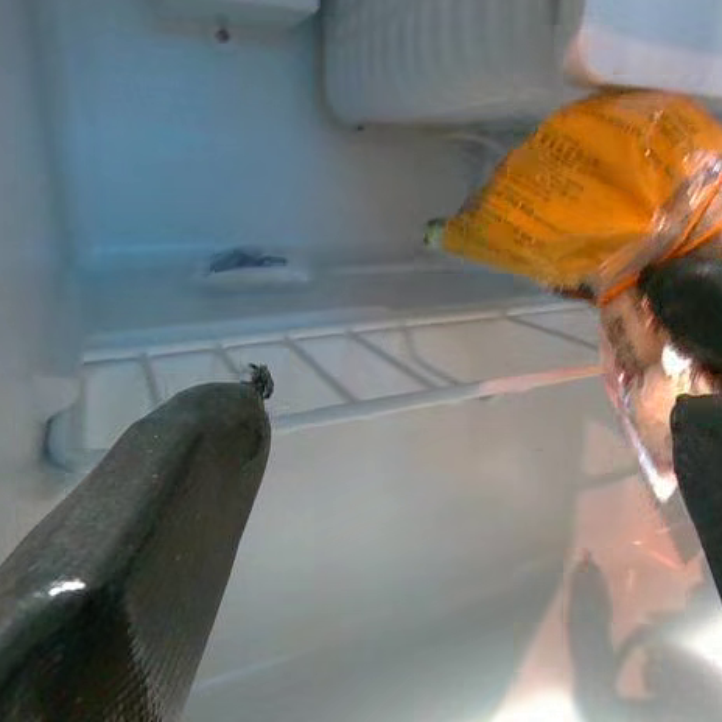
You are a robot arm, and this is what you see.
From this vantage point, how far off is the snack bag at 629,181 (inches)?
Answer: About 6.4 in.
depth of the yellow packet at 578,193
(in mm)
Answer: 168 mm or so.
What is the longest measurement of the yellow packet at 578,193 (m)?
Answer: It's about 0.068 m long.
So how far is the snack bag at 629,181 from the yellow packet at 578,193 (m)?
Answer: The distance is about 0.013 m.
